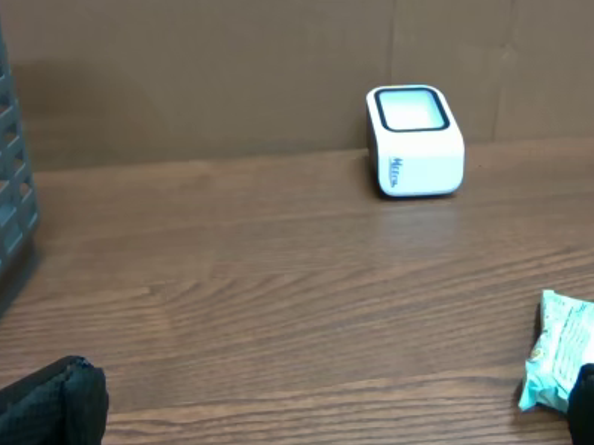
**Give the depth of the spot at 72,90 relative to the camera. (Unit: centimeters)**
Roughly 58.8 cm from the viewpoint.

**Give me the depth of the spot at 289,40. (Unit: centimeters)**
The depth is 56.4 cm.

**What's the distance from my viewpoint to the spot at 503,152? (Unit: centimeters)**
Somewhere near 59.1 cm.

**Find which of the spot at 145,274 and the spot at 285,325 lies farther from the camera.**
The spot at 145,274, I'd say.

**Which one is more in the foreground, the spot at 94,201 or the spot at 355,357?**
That would be the spot at 355,357.

